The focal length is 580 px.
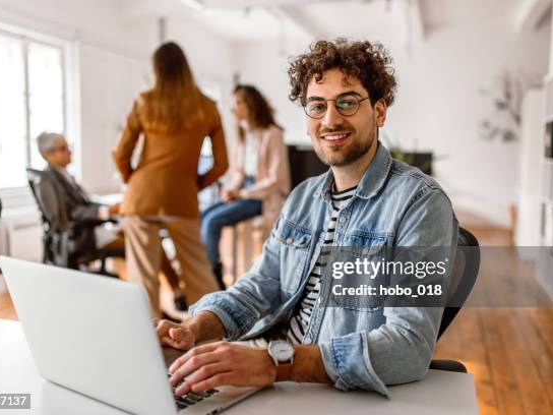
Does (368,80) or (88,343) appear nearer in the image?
(88,343)

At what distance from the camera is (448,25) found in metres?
8.55

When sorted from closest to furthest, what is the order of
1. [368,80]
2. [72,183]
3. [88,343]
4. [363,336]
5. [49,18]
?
[88,343], [363,336], [368,80], [72,183], [49,18]

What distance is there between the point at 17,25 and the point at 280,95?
209 inches

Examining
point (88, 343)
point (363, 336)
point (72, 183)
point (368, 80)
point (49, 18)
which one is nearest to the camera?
point (88, 343)

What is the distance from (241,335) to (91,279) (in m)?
0.65

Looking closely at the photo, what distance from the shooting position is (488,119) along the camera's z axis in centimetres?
849

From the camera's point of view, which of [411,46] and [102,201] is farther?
[411,46]

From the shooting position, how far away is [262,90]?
955 cm

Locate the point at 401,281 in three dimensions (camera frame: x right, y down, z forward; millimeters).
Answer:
(240, 142, 1118)

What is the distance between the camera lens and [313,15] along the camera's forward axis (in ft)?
25.6

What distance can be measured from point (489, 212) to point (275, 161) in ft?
18.8

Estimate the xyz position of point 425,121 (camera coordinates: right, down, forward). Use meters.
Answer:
(2.25, -1.30, 8.76)

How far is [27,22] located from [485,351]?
4275mm

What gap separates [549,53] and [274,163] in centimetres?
603

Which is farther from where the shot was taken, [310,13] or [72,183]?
[310,13]

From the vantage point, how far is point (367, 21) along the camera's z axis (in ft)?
27.3

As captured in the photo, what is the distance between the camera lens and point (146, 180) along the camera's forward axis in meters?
2.96

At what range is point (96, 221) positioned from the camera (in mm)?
3367

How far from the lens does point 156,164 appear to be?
2.95m

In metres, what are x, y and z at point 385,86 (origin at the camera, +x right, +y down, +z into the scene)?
(0.26, -0.29, 1.39)

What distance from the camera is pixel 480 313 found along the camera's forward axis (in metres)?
4.28

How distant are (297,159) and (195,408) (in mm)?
3585
